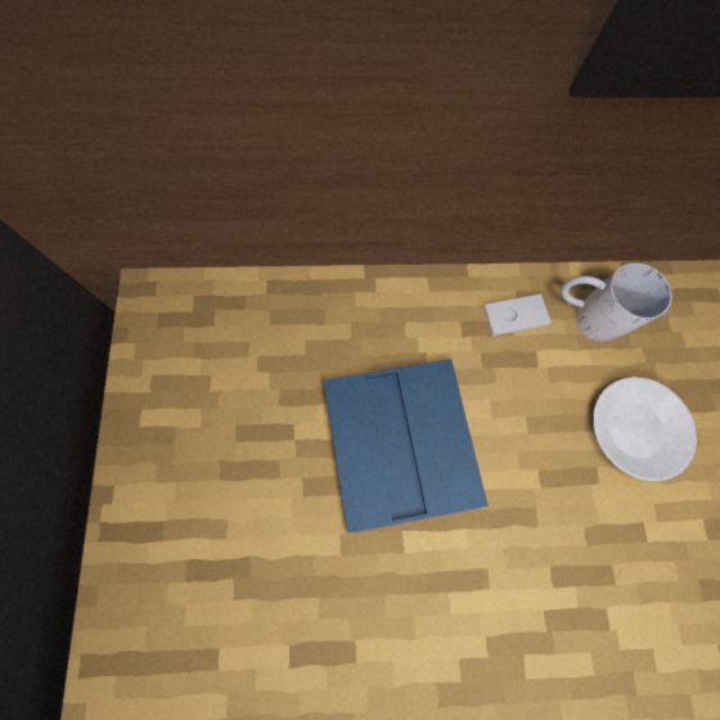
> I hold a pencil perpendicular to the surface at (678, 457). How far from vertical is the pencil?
36°
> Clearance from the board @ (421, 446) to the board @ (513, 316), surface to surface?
77 mm
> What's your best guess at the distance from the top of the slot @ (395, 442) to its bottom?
11 mm
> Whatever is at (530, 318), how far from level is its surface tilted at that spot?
1°
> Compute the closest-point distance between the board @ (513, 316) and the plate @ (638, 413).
119 mm
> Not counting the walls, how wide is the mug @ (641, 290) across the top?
76 mm
